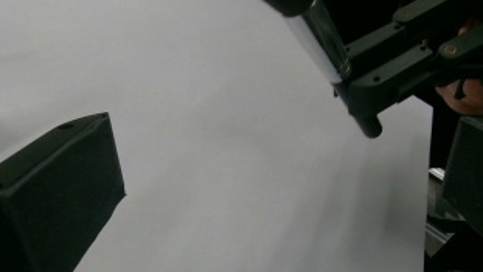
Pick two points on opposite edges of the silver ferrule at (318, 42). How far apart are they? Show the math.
Actual span: about 1.2 cm
Edge pixels: (306, 50), (336, 33)
Span in pixels = sqrt((336 - 306)^2 + (50 - 33)^2) = 34 px
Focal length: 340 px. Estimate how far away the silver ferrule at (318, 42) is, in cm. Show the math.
Depth = focal length * actual span / span in pixels = 340 * 1.2 / 34 = 12.0 cm
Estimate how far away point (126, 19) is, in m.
0.318
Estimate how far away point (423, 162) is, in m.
0.374
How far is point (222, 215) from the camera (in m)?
0.218
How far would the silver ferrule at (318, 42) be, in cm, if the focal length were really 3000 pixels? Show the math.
Depth = focal length * actual span / span in pixels = 3000 * 1.2 / 34 = 105.9 cm
